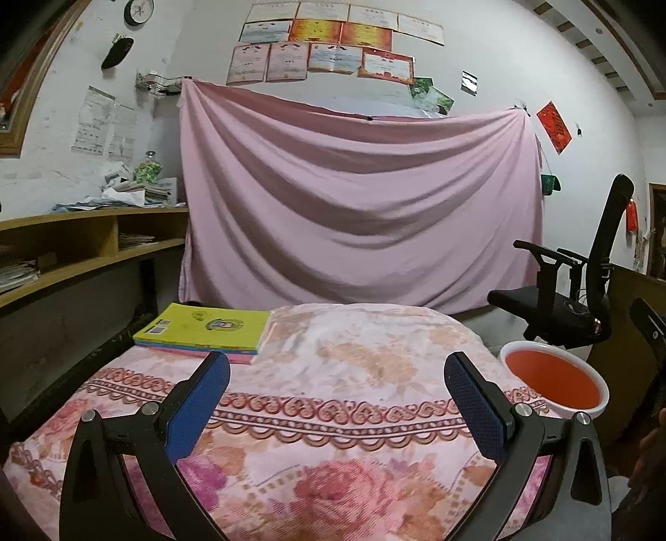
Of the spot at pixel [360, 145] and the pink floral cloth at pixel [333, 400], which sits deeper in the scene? the spot at pixel [360, 145]
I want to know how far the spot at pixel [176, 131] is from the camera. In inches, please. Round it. 36 inches
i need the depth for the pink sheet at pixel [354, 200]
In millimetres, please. 1016 millimetres
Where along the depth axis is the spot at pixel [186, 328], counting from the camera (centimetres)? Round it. 34 centimetres
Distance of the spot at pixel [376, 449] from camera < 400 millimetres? yep
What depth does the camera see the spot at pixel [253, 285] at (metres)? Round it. 1.05 metres
